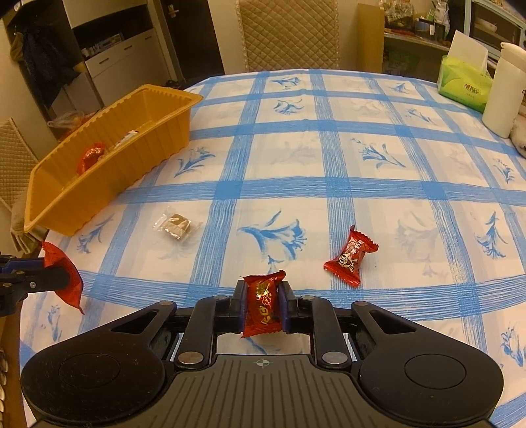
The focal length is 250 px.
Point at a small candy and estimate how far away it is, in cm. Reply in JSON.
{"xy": [344, 266], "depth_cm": 17.5}
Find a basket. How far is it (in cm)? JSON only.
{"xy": [64, 200], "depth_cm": 20.8}
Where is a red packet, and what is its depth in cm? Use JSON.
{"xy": [53, 257], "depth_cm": 14.4}
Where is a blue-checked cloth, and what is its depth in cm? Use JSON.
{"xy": [291, 158], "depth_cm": 27.0}
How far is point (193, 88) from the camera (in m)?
0.465
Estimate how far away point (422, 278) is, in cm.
16.6
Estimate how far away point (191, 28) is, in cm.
212.1
